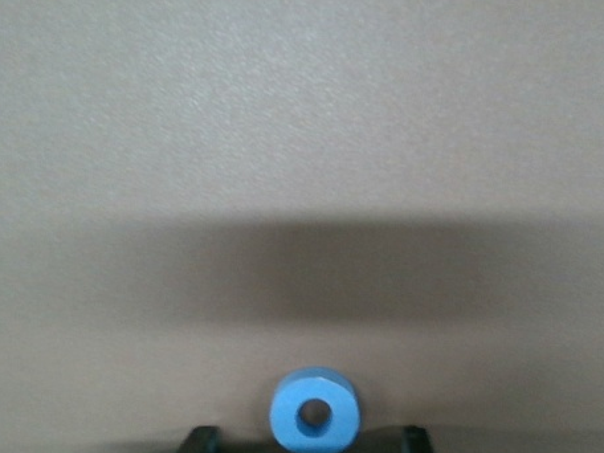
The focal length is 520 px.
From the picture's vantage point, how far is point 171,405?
15.1cm

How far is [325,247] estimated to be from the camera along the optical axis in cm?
14.5

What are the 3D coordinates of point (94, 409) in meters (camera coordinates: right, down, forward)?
(-0.061, 0.054, 0.153)

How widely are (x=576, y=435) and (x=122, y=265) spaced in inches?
5.68

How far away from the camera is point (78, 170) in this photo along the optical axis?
0.146 meters

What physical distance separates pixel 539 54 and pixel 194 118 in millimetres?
95

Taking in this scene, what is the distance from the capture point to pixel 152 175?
0.477 ft

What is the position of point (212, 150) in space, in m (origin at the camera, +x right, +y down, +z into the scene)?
(-0.024, -0.021, 0.144)

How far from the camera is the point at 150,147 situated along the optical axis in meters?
0.145

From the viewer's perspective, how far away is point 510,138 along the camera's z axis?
5.50 inches

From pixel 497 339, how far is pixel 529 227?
0.034 m

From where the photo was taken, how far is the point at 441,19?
0.452ft

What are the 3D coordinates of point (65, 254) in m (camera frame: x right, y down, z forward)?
(-0.066, 0.008, 0.148)

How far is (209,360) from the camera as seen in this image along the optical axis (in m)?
0.150

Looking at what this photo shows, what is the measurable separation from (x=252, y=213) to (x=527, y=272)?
80mm

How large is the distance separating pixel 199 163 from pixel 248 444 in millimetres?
84

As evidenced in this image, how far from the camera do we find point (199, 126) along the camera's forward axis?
5.65 inches

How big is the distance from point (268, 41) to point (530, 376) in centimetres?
12.1
